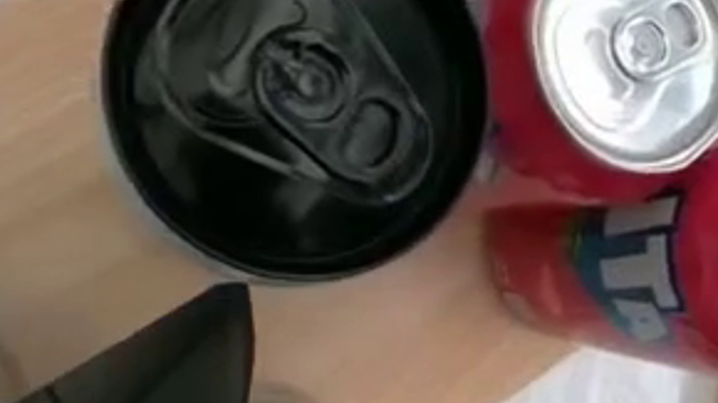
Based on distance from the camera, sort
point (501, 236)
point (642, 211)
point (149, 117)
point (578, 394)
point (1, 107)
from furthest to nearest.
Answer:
point (578, 394), point (501, 236), point (1, 107), point (642, 211), point (149, 117)

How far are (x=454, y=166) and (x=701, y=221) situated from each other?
3.47 inches

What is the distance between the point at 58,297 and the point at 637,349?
0.556ft

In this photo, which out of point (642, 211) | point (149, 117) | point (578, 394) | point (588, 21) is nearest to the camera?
point (149, 117)

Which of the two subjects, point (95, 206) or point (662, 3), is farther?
point (95, 206)

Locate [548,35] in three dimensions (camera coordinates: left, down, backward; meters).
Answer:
(-0.039, -0.034, -0.162)

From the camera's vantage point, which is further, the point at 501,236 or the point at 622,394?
the point at 622,394

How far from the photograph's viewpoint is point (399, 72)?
117mm

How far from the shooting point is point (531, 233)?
24.9 cm

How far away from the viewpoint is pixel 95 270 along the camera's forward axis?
25.0 centimetres

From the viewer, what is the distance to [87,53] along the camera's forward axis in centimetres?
25.0

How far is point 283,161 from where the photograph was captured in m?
0.114

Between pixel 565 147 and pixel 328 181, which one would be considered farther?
pixel 565 147

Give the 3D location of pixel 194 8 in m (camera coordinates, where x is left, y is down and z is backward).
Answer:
(0.022, -0.027, -0.112)

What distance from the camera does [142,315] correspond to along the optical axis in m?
0.253

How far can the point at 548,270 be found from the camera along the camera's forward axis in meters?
0.239

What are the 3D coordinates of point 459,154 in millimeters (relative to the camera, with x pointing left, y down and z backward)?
(-15, -7, -119)

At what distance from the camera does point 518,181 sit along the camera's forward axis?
184mm

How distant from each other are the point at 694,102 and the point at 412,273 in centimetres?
12.8

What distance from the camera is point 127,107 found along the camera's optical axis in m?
0.108

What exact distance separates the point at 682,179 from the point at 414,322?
116 mm

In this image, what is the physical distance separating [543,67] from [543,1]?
0.045 ft

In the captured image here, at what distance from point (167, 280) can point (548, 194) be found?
12.9cm
